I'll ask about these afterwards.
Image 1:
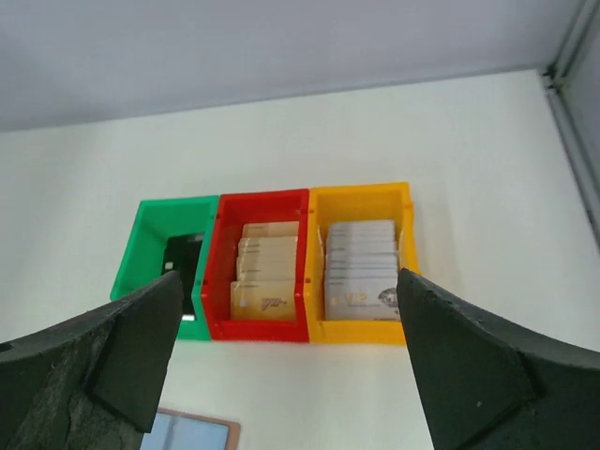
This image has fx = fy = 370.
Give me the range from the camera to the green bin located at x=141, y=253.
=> 49.1 cm
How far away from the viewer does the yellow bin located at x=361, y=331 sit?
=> 40.1 cm
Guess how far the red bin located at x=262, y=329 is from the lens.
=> 42.4 cm
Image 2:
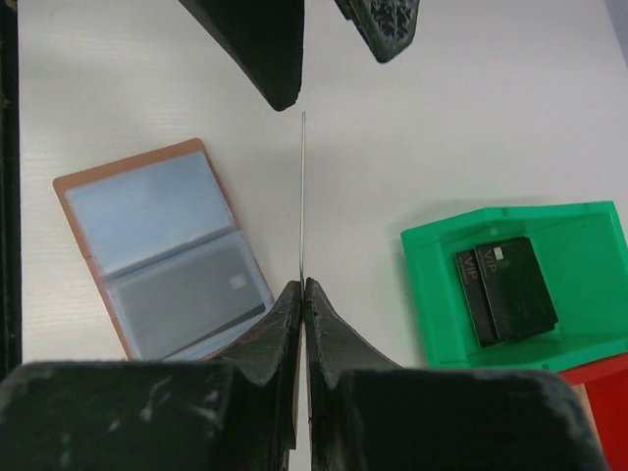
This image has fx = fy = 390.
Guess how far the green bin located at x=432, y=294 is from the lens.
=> 29.4 cm
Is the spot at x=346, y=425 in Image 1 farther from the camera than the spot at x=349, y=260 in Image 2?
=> Yep
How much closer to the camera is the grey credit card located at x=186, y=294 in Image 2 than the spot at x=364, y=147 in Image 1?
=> 31.4 cm
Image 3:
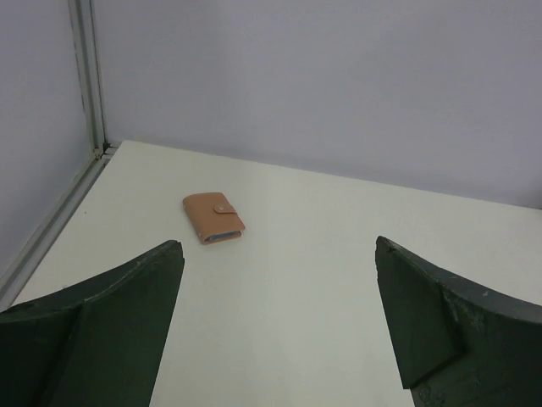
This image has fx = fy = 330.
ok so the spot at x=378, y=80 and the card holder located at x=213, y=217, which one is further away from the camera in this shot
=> The spot at x=378, y=80
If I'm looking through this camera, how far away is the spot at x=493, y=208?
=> 84.4 cm
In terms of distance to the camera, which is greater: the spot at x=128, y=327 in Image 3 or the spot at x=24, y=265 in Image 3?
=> The spot at x=24, y=265 in Image 3
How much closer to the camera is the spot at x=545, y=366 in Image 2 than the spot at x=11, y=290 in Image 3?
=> 16.4 cm
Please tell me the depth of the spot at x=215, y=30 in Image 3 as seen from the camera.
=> 60.3 cm
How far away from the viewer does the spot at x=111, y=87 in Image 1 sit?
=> 68.5 cm
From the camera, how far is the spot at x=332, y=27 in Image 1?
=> 56.4 cm
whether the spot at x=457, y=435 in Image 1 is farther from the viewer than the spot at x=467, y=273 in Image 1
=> Nope
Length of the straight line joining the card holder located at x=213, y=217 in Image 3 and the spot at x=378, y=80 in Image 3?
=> 43.4 cm
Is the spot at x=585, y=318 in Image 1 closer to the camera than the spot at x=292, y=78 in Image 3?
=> Yep
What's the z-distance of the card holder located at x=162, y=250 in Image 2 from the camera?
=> 26.1 cm
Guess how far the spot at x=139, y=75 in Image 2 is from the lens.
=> 29.3 cm
